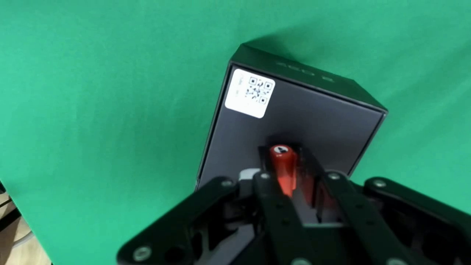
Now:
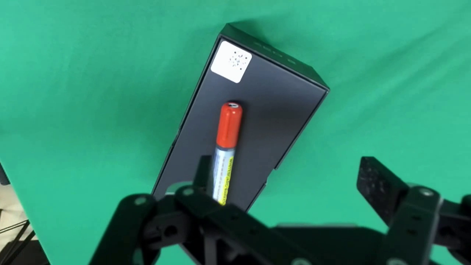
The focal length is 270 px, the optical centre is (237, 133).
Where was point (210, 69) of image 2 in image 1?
[224, 105]
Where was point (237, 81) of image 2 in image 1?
[261, 115]
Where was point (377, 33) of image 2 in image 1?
[437, 25]
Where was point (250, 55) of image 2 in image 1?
[273, 81]
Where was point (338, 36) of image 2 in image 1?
[384, 37]
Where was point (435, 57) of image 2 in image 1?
out of view
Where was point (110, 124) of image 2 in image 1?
[127, 173]
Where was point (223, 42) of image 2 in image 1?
[235, 70]
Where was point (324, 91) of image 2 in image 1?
[380, 114]
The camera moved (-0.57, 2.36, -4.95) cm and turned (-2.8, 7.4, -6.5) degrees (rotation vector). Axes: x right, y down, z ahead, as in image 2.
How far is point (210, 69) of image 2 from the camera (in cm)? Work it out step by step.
In image 1: (224, 105)
Lens distortion: small
Corrected for the turn = (224, 105) rotated by (2.8, -7.4, 6.5) degrees = (193, 88)
Disparity in y = 88 - 69 = 19 px
Pixels from centre = 88 - 133 = -45 px
Depth = (focal length * move down - pixels from centre * move ahead) / disparity = (270 * 2.36 - (-45) * (-4.95)) / 19 = (637.2 - 222.75) / 19 = 414.45 / 19 = 21.8 cm
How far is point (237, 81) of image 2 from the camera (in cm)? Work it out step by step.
In image 1: (261, 115)
Lens distortion: small
Corrected for the turn = (261, 115) rotated by (2.8, -7.4, 6.5) degrees = (229, 103)
Disparity in y = 103 - 81 = 22 px
Pixels from centre = 103 - 133 = -30 px
Depth = (focal length * move down - pixels from centre * move ahead) / disparity = (270 * 2.36 - (-30) * (-4.95)) / 22 = (637.2 - 148.5) / 22 = 488.7 / 22 = 22.2 cm
